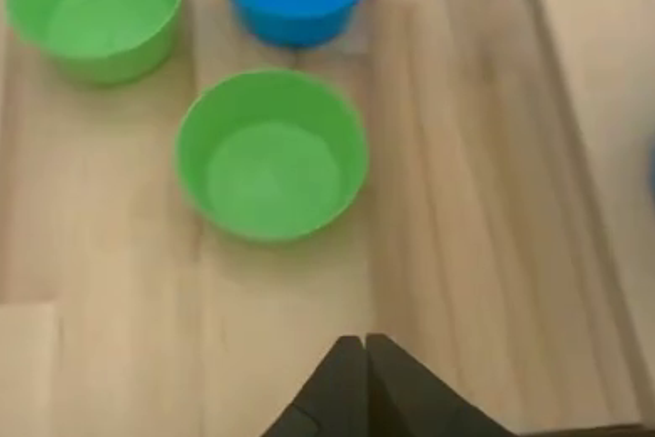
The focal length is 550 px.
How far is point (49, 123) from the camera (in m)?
0.383
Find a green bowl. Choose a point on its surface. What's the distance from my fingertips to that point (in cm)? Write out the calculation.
Where the fingertips would meet: pixel (364, 358), depth ≈ 10.9 cm
Green bowl: pixel (272, 147), depth ≈ 38.1 cm
Ahead = object depth - fingertip depth = 38.1 - 10.9 = 27.2 cm
Right of the fingertips ≈ -3.8 cm
Down from the fingertips ≈ -10.2 cm
Total distance = √(ahead² + right² + down²) = √(27.2² + (-3.8)² + (-10.2)²) = 29.3 cm
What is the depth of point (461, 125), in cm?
40.5
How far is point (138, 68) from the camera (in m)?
0.385
